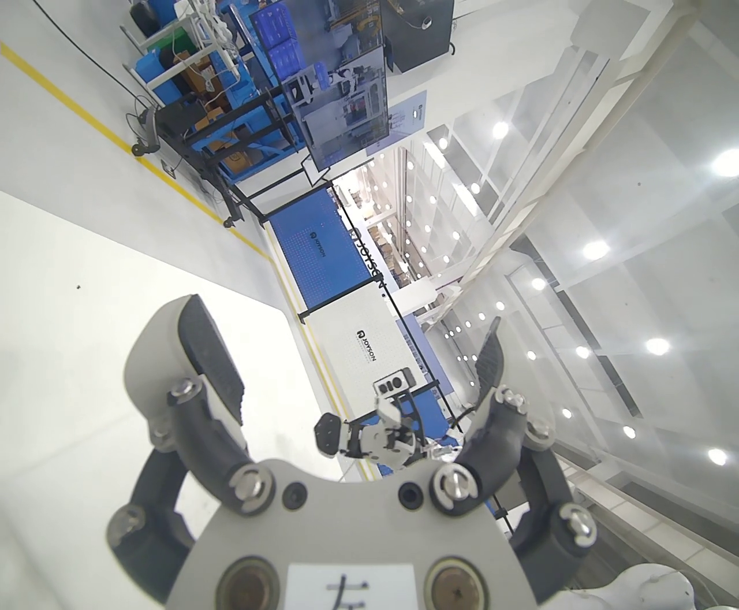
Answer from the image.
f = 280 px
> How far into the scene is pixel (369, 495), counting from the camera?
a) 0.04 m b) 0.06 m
b
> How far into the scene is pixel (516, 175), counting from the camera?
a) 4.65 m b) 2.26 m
a
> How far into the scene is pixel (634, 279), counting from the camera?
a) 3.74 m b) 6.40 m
a
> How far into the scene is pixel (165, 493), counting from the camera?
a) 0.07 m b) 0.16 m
a
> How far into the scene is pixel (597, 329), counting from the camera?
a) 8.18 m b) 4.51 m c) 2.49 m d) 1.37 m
b
